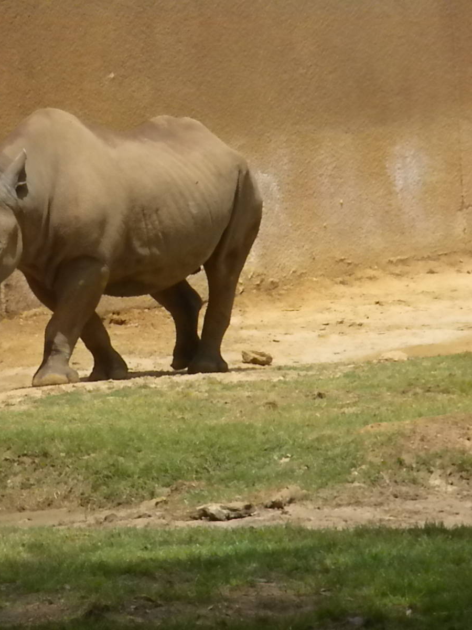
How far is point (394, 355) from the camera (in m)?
33.272
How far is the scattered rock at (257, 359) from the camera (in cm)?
3330.0
